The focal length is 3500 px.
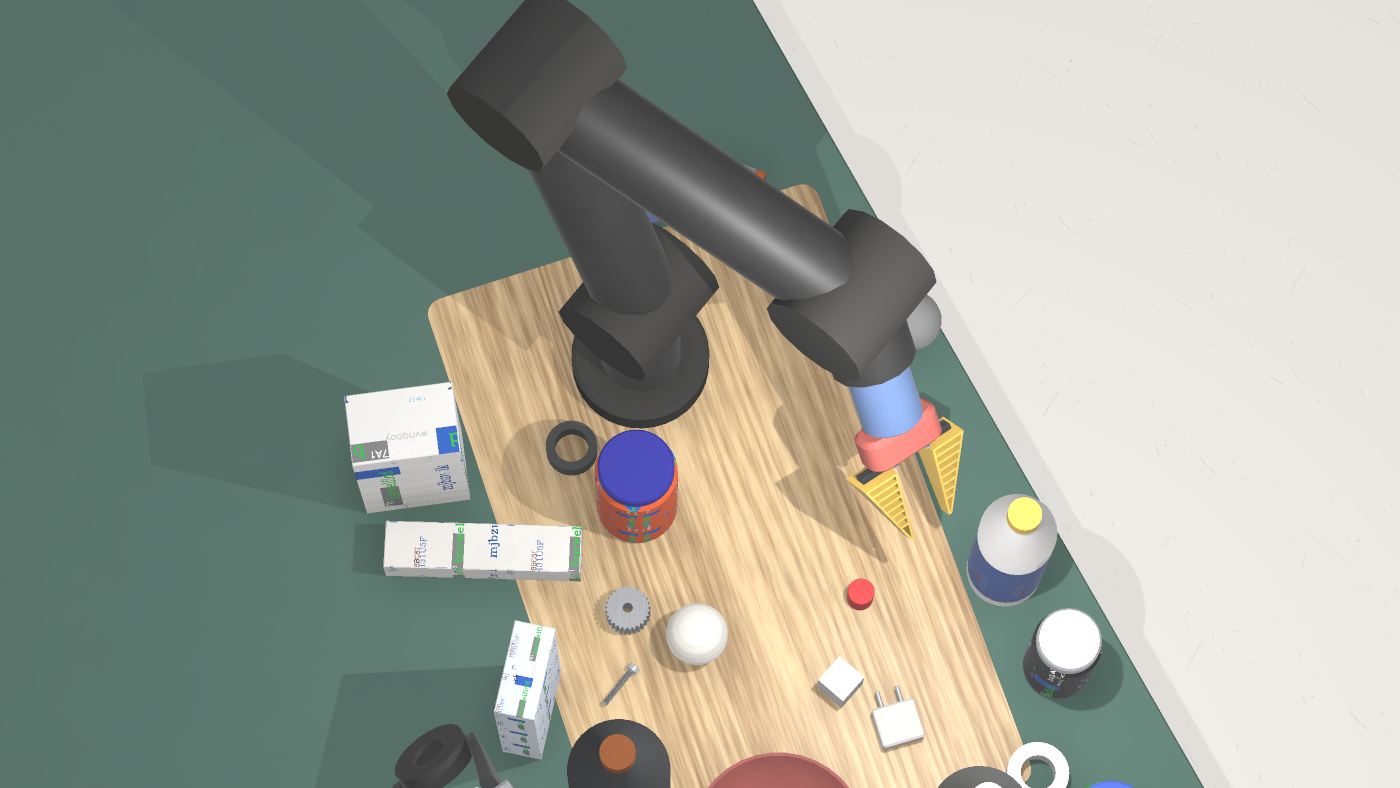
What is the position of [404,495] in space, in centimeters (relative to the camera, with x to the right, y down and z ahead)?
(-27.3, 9.4, 323.4)

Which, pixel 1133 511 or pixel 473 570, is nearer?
pixel 473 570

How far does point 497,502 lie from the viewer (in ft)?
10.759

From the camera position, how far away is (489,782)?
9.618 feet

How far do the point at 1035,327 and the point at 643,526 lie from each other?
0.981 m

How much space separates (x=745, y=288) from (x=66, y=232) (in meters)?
0.653

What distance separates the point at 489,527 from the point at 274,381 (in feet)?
0.852

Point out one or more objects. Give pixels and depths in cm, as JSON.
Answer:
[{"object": "bottle", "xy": [1011, 549], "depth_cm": 310.4}, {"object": "box", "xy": [527, 689], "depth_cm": 304.6}]

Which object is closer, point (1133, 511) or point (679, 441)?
point (679, 441)

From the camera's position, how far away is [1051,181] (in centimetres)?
411.4

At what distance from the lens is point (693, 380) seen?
129.12 inches

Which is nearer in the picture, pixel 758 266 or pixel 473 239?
pixel 758 266

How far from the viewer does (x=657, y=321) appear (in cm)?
309.3

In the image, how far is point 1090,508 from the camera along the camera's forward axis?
3.998 metres

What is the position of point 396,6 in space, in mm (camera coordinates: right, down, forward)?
(-297, -379, 3426)

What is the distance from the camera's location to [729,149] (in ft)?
11.106

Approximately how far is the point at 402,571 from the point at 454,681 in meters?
0.113

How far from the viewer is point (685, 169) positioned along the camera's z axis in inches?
111.51
